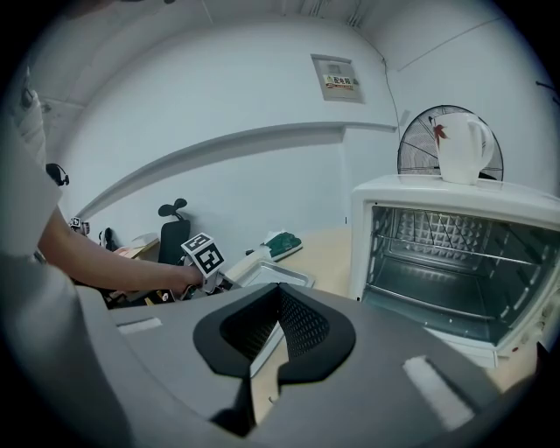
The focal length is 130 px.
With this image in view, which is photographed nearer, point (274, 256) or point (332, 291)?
point (332, 291)

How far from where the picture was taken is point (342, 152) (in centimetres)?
111.5

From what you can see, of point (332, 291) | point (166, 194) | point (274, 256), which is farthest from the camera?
point (166, 194)

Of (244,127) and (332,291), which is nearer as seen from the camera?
(332,291)

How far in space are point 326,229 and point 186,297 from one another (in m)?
0.642

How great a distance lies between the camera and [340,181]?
3.900 ft

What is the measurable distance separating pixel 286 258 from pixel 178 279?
14.51 inches

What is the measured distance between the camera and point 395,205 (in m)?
0.137

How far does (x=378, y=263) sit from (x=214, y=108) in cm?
132.0

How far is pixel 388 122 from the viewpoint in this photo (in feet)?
3.000

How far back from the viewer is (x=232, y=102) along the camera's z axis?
787 mm

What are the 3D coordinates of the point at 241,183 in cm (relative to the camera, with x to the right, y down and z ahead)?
(-34.1, -31.4, 109.9)

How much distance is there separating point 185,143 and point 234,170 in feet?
1.525

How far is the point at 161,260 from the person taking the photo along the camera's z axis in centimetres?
96.6

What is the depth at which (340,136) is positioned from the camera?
107.1 cm

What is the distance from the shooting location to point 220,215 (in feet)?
3.794

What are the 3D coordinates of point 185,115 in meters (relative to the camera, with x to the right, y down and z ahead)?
(-0.767, -0.834, 0.763)
